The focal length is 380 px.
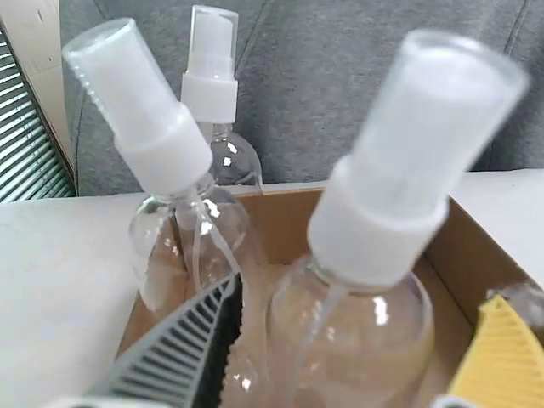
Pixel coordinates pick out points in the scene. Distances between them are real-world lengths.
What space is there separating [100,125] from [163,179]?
0.272m

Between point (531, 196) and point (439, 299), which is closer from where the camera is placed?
point (439, 299)

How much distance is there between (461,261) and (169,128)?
0.172m

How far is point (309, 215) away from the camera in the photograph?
23.0cm

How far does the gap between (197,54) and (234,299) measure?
9.7 cm

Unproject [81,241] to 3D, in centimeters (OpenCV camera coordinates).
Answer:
(-13.3, 2.5, 26.6)

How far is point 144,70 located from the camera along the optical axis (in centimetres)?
9.3

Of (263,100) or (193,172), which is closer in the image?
(193,172)

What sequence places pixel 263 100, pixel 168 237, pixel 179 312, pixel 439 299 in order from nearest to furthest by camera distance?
pixel 179 312, pixel 168 237, pixel 439 299, pixel 263 100

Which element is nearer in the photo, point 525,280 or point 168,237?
point 168,237

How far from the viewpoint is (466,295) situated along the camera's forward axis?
202 millimetres

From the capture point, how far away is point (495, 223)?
0.883 feet

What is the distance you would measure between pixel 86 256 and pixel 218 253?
165 millimetres

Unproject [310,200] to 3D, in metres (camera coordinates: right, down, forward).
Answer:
(0.022, -0.003, 0.224)

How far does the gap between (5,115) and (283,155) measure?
0.657 m

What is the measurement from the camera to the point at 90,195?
1.202 ft

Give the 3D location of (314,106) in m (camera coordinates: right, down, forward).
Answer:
(0.033, -0.079, 0.306)

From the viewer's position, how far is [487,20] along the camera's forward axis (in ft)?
0.952

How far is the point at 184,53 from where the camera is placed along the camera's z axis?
322 millimetres

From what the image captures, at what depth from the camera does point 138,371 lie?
82mm

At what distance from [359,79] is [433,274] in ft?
0.519

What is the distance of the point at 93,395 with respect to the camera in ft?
0.246

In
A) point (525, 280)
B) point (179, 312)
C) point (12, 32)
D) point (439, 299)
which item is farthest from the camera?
point (12, 32)
